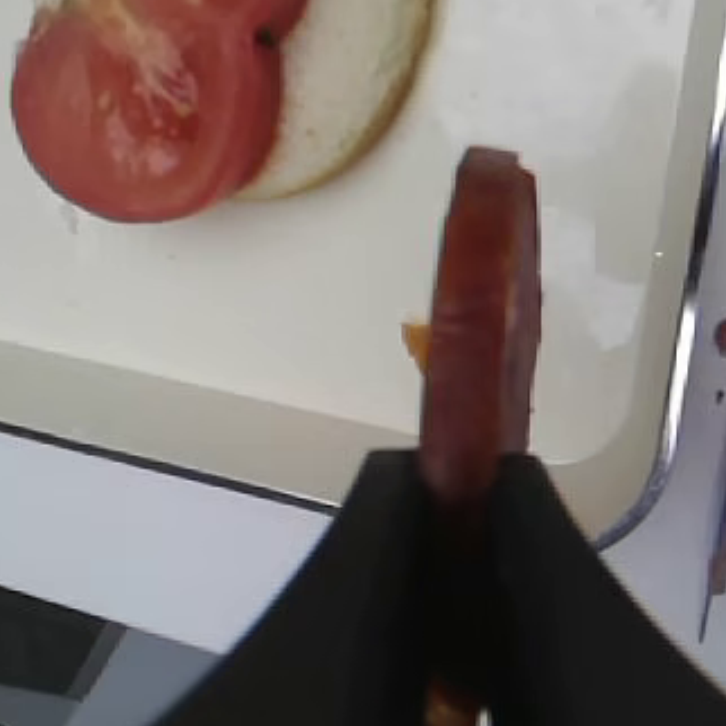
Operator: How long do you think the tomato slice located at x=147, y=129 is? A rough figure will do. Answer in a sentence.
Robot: At full length, the tomato slice located at x=147, y=129 measures close to 2 in.
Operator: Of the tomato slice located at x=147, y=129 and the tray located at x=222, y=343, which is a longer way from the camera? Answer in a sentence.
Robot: Of the pair the tomato slice located at x=147, y=129 and the tray located at x=222, y=343, the one farther out is the tray.
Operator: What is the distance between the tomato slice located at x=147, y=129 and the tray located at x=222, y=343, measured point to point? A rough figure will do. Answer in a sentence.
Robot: The tray located at x=222, y=343 lies at a distance from the tomato slice located at x=147, y=129 of about 2 in.
